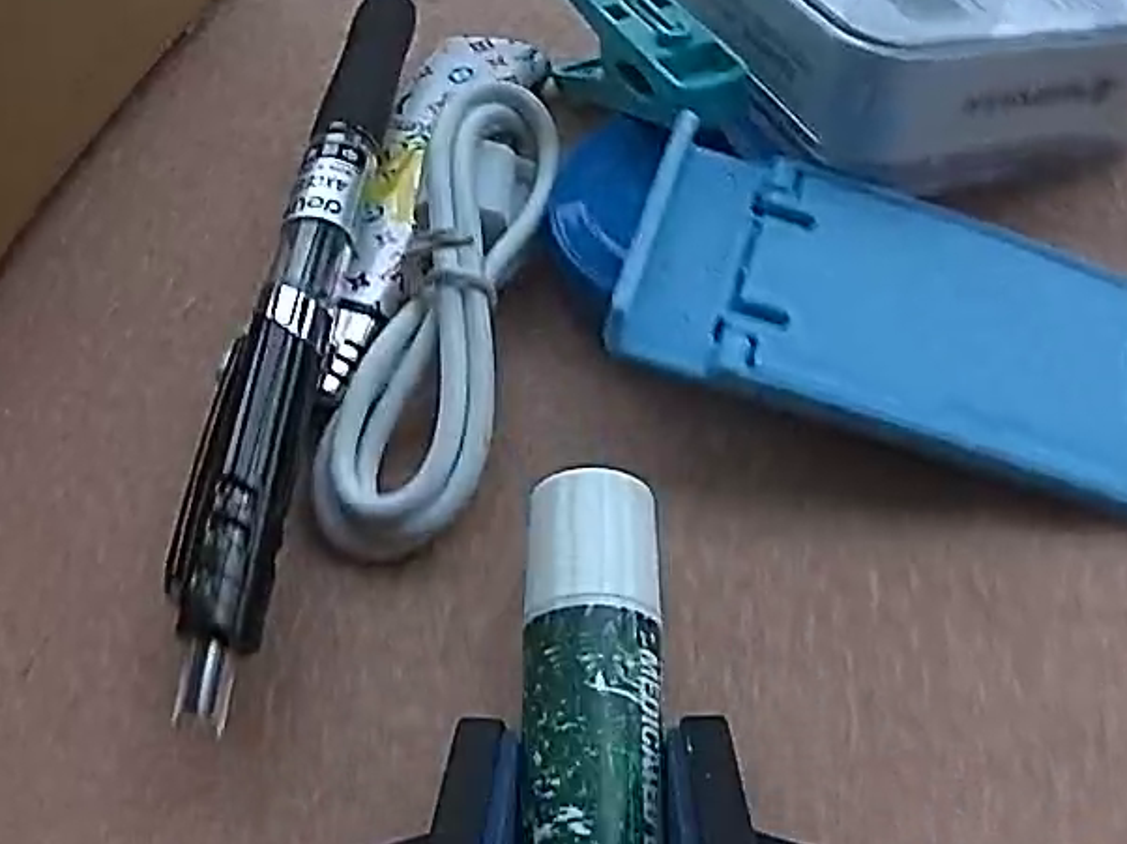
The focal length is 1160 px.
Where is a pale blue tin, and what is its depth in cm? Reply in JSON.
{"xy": [912, 10], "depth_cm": 14.9}
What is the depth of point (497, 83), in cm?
17.3
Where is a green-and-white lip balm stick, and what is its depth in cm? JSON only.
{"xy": [588, 786], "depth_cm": 11.3}
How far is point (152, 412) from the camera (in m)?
0.172
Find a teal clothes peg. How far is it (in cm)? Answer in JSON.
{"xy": [631, 29], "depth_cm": 16.6}
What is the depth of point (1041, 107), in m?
0.161
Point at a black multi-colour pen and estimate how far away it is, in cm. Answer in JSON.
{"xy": [294, 319], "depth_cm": 15.3}
